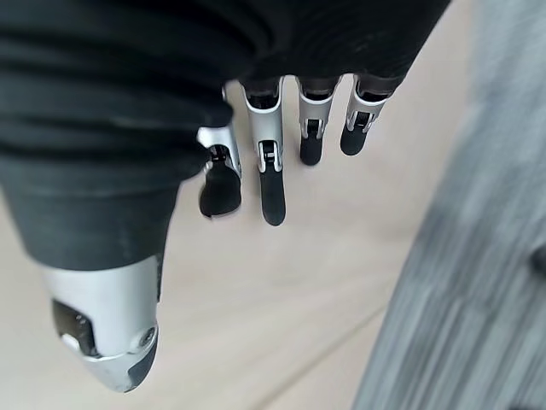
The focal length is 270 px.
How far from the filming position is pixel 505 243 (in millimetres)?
530

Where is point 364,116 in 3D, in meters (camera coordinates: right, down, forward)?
(0.057, -0.056, 0.148)

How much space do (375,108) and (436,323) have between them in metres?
0.618

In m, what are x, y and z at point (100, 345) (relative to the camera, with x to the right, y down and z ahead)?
(-0.036, 0.028, 0.060)

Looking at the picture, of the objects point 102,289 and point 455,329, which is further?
point 455,329

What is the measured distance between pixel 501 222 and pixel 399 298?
254 millimetres

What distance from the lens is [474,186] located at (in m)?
0.567

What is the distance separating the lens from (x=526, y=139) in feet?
1.711

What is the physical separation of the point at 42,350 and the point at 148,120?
18.3 cm

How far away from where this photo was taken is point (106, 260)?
0.176ft

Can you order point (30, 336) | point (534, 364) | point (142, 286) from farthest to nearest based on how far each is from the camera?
point (534, 364) → point (30, 336) → point (142, 286)

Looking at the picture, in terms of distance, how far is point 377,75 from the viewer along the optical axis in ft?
0.274

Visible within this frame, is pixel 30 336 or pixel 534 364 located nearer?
pixel 30 336

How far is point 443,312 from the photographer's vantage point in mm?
581

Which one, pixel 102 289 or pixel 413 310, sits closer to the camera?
pixel 102 289

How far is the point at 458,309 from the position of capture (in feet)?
1.856

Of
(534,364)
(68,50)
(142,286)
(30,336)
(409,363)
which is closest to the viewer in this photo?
(68,50)

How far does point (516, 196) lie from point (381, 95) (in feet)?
1.951

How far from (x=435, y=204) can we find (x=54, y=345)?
68.8 cm

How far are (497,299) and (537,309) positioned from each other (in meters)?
0.061

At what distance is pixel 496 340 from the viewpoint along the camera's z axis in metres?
0.526

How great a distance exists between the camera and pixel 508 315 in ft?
1.701

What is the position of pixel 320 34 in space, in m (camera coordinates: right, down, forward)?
(0.013, -0.040, 0.058)
